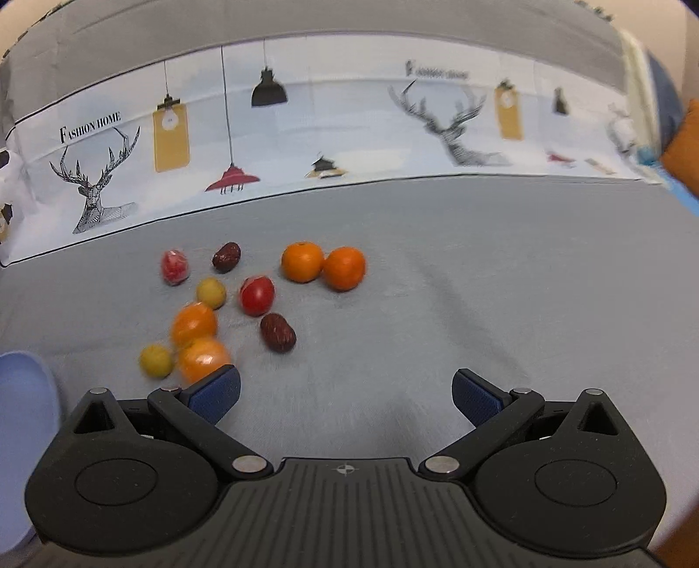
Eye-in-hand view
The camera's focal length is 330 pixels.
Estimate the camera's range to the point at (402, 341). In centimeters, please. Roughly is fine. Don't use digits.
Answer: Twenty-four centimetres
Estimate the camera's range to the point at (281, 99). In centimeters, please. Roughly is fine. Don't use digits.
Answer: Forty-four centimetres
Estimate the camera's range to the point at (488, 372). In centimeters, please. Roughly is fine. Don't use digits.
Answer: Twenty-two centimetres
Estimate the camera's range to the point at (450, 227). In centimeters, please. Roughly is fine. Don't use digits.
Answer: Thirty-five centimetres
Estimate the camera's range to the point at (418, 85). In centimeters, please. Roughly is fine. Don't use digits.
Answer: Forty-seven centimetres
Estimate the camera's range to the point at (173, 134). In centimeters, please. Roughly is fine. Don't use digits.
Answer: Forty-two centimetres
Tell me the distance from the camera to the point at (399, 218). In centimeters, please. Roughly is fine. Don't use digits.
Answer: Thirty-six centimetres
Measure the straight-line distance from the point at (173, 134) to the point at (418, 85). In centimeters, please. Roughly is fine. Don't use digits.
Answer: Forty-one centimetres
